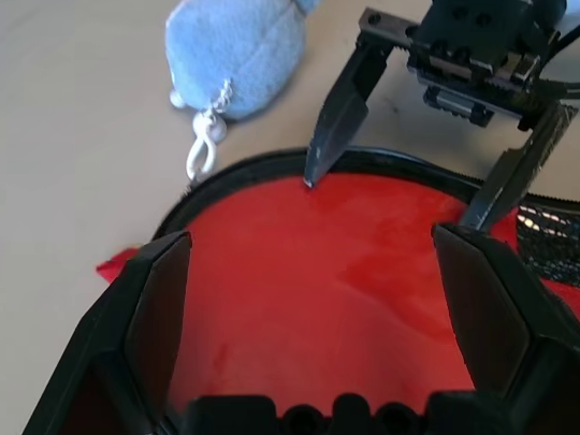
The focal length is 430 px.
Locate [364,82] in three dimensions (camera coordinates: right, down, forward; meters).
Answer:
(0.041, -0.075, 0.238)

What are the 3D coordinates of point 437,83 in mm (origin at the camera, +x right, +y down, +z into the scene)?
(73, -66, 212)

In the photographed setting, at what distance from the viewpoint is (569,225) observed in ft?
0.673

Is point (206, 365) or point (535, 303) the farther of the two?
point (206, 365)

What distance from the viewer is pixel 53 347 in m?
0.199

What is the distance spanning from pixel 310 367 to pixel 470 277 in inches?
3.82

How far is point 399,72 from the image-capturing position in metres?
0.326

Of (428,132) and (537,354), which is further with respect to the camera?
(428,132)

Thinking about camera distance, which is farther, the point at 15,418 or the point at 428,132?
the point at 428,132

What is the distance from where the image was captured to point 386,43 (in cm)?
21.4

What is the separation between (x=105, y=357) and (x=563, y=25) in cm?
23.9

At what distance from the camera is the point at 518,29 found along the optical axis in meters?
0.184

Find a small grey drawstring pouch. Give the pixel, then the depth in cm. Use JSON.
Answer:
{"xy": [238, 47], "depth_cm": 27.0}

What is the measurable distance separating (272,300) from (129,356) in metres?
0.124

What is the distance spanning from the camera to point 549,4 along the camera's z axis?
0.627 feet

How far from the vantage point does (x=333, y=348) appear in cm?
18.2

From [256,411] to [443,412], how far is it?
0.028 metres

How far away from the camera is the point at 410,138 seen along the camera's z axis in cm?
28.1
